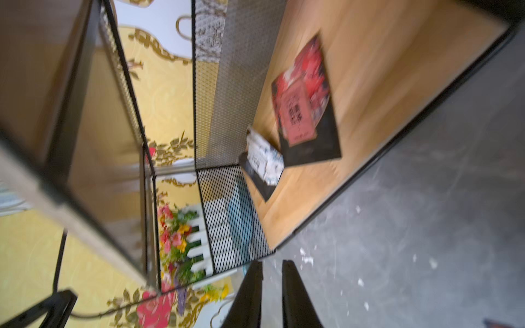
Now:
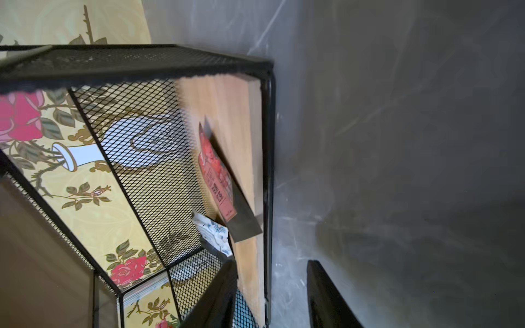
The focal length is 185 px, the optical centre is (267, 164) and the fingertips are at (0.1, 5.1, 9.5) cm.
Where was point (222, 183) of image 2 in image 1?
[311, 104]
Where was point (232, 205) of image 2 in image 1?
[314, 127]
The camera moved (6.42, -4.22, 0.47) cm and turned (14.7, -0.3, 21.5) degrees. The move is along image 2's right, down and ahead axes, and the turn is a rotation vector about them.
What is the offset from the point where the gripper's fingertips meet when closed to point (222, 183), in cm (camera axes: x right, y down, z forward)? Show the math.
Match in image 1: (311, 104)
Lens distortion: small
Without the rotation = (311, 104) rotated by (-14.7, 0.3, -21.5) degrees = (294, 141)
Shift in x = 294 − 222 = 72 px
Pixels from centre = 294 − 267 = 27 px
Depth = (focal length × move right − pixels from centre × move ahead) / shift = (185 × 6.42 − 27 × 0.47) / 72 = (1187.7 − 12.69) / 72 = 1175.01 / 72 = 16.3 cm
Right of the camera = (x − centre x) × depth / focal length = (222 − 267) × 16.3 / 185 = -4.0 cm
Down from the camera = (y − centre y) × depth / focal length = (183 − 164) × 16.3 / 185 = 1.7 cm
From the fingertips = (right, down, depth) − fingertips = (-4.0, 1.7, 16.3) − (0.1, 5.1, 9.5) = (-4.1, -3.4, 6.8) cm
Between the fingers? no
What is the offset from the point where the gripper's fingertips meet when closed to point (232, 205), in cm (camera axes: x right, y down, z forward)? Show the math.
Match in image 1: (314, 127)
Lens distortion: small
Without the rotation = (314, 127) rotated by (-14.7, 0.3, -21.5) degrees = (306, 159)
Shift in x = 306 − 232 = 74 px
Pixels from centre = 306 − 267 = 39 px
Depth = (focal length × move right − pixels from centre × move ahead) / shift = (185 × 6.42 − 39 × 0.47) / 74 = (1187.7 − 18.33) / 74 = 1169.37 / 74 = 15.8 cm
Right of the camera ≈ -3.0 cm
Down from the camera ≈ 3.2 cm
From the fingertips = (right, down, depth) − fingertips = (-3.0, 3.2, 15.8) − (0.1, 5.1, 9.5) = (-3.1, -1.9, 6.3) cm
Between the fingers? no
